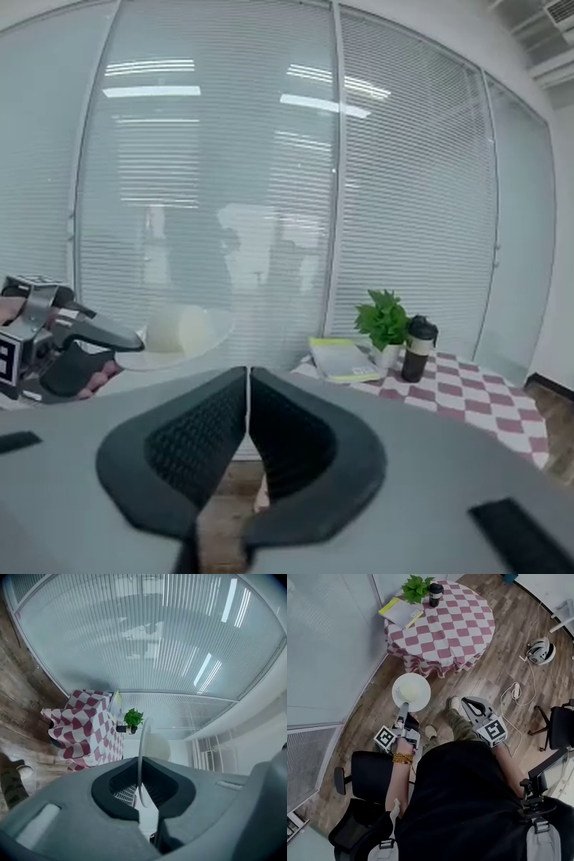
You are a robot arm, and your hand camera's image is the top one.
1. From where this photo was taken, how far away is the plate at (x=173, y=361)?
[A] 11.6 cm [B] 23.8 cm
B
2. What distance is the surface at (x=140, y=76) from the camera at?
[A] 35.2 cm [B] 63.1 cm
B
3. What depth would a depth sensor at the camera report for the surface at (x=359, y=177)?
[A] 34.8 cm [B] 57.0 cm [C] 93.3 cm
C
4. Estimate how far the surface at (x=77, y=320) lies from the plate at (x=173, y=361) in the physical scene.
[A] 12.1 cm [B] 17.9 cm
A
